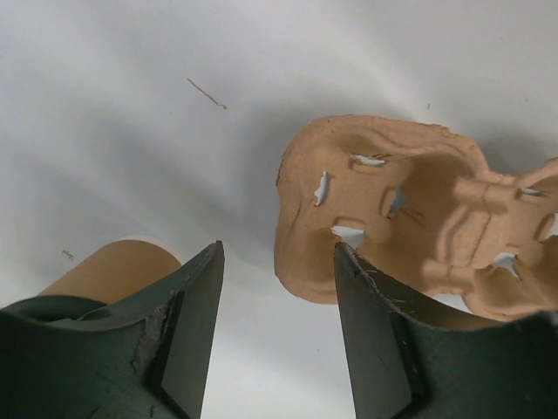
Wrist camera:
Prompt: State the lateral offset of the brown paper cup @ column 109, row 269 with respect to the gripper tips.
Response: Roughly 0.084 meters to the left for the brown paper cup @ column 109, row 269.

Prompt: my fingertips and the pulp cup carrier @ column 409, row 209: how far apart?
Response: Roughly 0.094 meters.

